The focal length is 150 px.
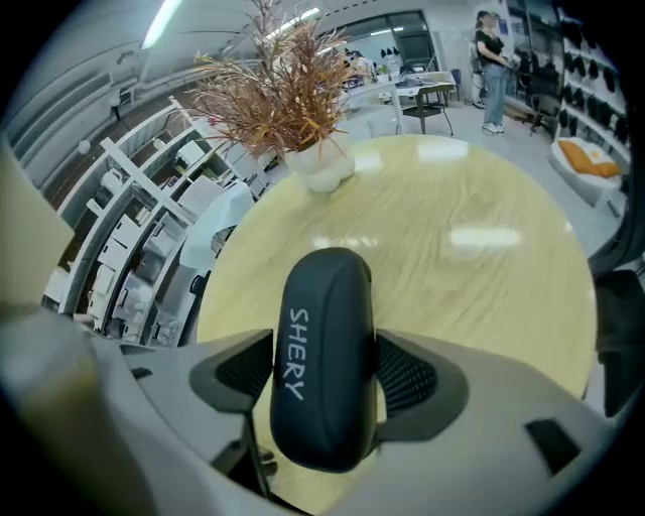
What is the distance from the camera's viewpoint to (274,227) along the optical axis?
0.26 meters

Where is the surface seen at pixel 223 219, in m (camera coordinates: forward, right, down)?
(0.700, -0.518, -0.185)

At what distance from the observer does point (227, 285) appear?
240 mm

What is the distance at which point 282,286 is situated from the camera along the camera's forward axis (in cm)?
18.4

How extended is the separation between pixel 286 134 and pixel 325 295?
19.4 cm

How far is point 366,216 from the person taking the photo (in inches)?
7.24

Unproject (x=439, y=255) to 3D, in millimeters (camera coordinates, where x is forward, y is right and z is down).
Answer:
(122, 110, 1)

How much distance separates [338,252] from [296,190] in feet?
0.76

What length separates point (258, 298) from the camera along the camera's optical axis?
0.19 m

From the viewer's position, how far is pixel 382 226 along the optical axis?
0.17 meters

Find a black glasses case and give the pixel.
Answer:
(320, 353)

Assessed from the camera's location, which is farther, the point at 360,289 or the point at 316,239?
the point at 316,239

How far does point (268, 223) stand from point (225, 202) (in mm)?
728

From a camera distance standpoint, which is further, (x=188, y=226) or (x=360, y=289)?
(x=188, y=226)

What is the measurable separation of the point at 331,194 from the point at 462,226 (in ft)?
0.62

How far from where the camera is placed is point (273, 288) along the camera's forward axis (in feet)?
0.62

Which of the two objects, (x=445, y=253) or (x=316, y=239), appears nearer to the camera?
(x=445, y=253)

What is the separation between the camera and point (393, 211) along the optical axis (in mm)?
170
